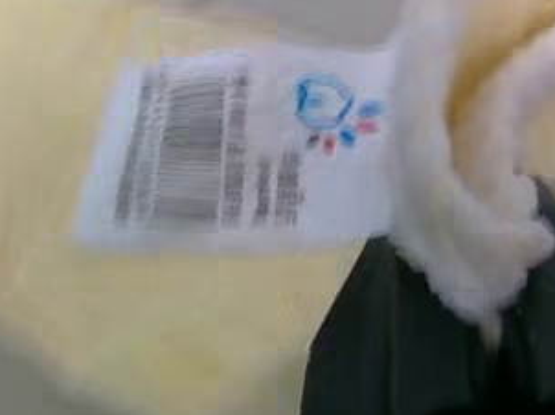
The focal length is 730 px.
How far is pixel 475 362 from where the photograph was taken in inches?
2.49

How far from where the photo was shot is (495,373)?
0.066 metres

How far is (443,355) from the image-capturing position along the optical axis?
0.062 meters

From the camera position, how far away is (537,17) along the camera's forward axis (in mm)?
70

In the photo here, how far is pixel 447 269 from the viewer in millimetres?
66

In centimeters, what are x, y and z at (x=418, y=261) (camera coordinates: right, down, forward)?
(1.3, 0.5, 6.7)

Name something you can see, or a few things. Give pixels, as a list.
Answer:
- white barcode tag (239, 153)

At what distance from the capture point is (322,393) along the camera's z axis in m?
0.063

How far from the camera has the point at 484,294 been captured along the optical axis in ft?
0.213

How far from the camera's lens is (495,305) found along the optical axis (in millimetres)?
65

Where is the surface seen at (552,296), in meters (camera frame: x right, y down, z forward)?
(0.024, 0.008, 0.063)
